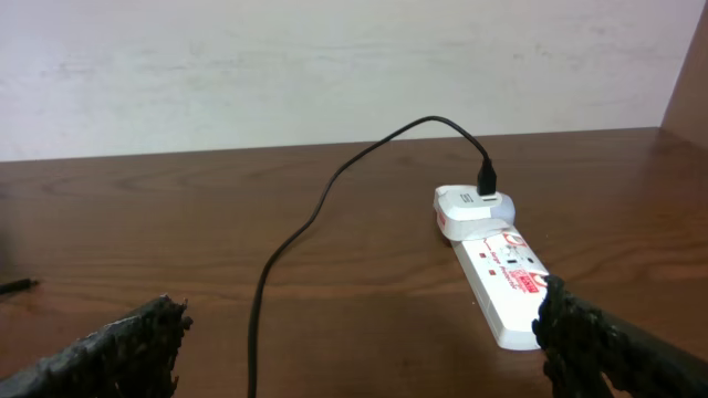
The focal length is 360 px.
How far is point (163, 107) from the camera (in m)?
0.582
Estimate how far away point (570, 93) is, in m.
0.599
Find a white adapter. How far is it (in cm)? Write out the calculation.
Position in the image: (505, 271)
Opposite edges: (467, 278), (528, 248)
Apparent size = √((528 - 467)² + (278 - 248)²) = 68 px
True size ≈ 6.3 cm
Depth = focal length · true size / apparent size = 360 · 6.3 / 68 = 33.4 cm
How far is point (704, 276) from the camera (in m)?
0.320
